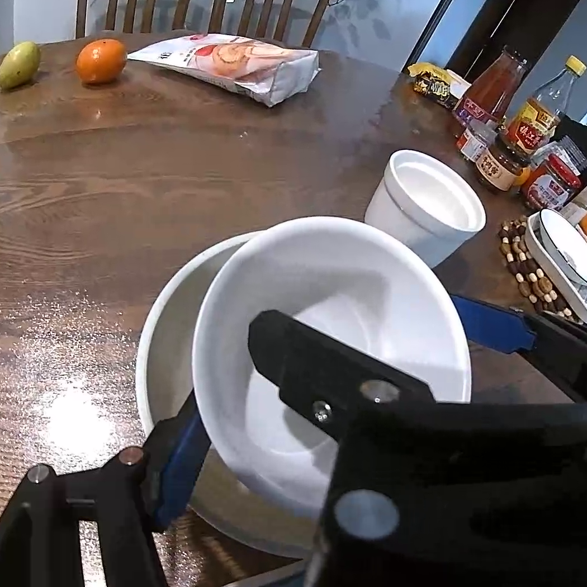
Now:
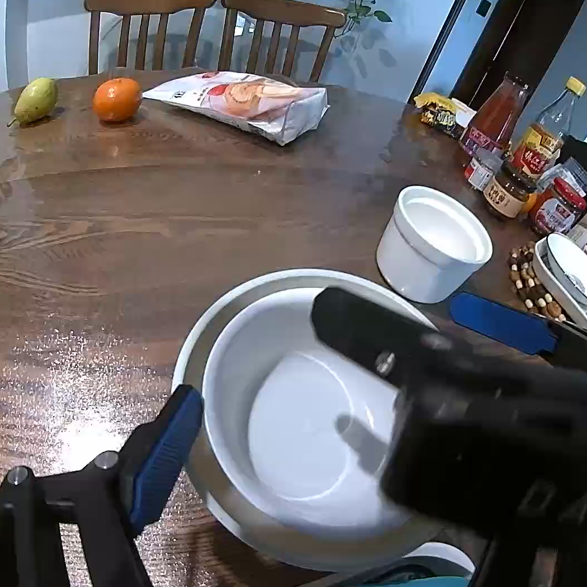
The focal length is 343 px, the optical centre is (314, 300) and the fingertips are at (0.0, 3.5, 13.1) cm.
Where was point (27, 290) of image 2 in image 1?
[1, 256]
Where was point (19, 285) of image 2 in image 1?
out of view
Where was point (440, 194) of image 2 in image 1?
[432, 160]
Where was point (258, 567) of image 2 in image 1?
[244, 548]
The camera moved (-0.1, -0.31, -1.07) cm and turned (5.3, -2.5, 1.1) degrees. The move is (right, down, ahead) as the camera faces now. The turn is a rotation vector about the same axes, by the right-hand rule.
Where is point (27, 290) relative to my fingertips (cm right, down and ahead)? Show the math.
In image 1: (1, 256)
Lens distortion: too large to triangulate
Depth: about 17.4 cm
Right of the camera: about -19.7 cm
Down from the camera: about -0.7 cm
From the fingertips = (right, down, depth) - fingertips = (-19.7, -0.7, 17.4) - (0.0, 3.5, 13.1) = (-19.7, -4.2, 4.3) cm
Between the fingers? no
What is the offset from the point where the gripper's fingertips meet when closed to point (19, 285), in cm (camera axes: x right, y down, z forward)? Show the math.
In image 1: out of view, so can't triangulate
Depth: about 17.2 cm
Right of the camera: about -20.4 cm
Down from the camera: about -1.0 cm
From the fingertips = (right, down, depth) - fingertips = (-20.4, -1.0, 17.2) - (0.0, 3.5, 13.1) = (-20.4, -4.5, 4.1) cm
Between the fingers? no
